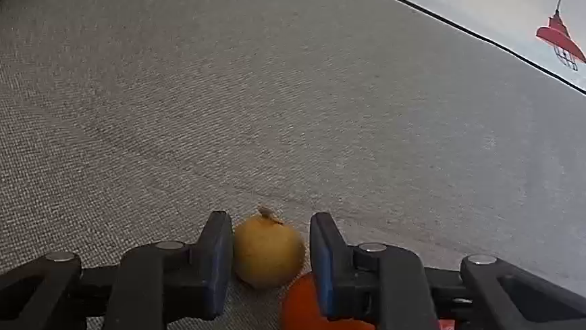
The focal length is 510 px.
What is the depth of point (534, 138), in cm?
32.4
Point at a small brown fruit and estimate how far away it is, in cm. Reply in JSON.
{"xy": [268, 248], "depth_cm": 15.4}
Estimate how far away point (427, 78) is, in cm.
31.3
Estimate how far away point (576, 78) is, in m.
0.424
